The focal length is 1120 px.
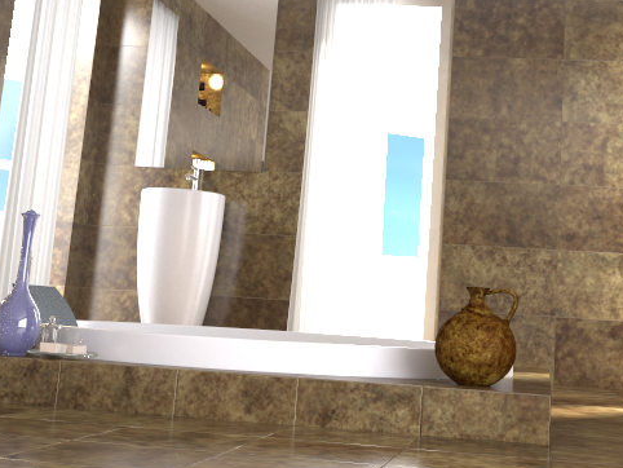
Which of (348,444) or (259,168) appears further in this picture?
(259,168)

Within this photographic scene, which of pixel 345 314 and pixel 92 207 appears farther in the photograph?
pixel 92 207

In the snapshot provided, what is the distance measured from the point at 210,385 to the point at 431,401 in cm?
60

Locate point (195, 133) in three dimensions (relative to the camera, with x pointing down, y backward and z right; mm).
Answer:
(-590, -6568, -671)

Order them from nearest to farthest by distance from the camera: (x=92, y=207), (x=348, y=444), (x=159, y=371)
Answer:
(x=348, y=444) → (x=159, y=371) → (x=92, y=207)

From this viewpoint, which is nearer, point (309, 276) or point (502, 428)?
point (502, 428)

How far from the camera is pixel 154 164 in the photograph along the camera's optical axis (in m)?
6.60

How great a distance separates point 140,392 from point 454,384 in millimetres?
858

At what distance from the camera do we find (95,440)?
2509 millimetres

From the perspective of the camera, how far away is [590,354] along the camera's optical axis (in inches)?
237

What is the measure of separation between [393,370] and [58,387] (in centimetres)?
94

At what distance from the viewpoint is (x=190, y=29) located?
6.63 m

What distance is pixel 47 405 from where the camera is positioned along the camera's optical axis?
3.22 meters

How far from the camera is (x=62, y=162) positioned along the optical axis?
20.2 ft

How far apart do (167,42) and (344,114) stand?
1178 mm

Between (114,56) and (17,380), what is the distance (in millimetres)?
3794

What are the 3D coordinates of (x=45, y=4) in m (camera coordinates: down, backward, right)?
(-1.19, -5.79, -1.37)

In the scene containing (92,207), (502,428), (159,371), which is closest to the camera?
(502,428)

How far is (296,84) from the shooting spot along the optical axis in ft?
21.3

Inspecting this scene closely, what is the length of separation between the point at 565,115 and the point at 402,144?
1642 cm

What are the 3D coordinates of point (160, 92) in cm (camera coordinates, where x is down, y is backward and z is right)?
(-84, -663, -89)

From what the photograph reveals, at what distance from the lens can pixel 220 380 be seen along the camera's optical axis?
3.12 metres

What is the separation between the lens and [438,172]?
251 inches
